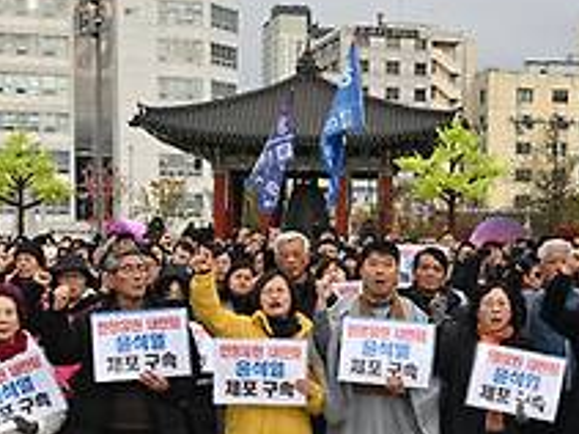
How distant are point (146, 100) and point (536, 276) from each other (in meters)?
71.1

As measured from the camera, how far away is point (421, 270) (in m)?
7.17

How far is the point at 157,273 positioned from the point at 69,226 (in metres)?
68.7

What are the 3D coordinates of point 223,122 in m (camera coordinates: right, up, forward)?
(-1.94, 2.82, 32.49)

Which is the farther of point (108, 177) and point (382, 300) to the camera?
point (108, 177)

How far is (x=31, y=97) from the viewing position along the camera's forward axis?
240 feet

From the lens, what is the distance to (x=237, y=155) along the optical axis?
32189 mm

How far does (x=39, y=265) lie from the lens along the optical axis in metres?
9.20

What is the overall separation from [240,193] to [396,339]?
1130 inches

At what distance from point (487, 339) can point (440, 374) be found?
334 millimetres

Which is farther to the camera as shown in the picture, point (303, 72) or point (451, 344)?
point (303, 72)

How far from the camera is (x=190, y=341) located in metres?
6.27

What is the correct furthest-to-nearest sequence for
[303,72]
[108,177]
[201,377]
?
[108,177]
[303,72]
[201,377]

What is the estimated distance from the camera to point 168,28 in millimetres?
78231

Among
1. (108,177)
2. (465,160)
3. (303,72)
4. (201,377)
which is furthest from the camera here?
(108,177)

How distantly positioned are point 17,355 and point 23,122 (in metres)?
69.5

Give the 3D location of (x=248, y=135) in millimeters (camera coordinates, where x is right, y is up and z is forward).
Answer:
(-1162, 2340, 31498)

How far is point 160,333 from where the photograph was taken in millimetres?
6063

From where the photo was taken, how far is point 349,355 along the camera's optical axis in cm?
547

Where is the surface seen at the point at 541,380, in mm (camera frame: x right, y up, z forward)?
(1338, -866, 5521)

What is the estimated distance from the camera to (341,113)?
1692 cm

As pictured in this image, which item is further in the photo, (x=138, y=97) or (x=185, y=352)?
(x=138, y=97)

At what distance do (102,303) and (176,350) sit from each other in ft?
3.18
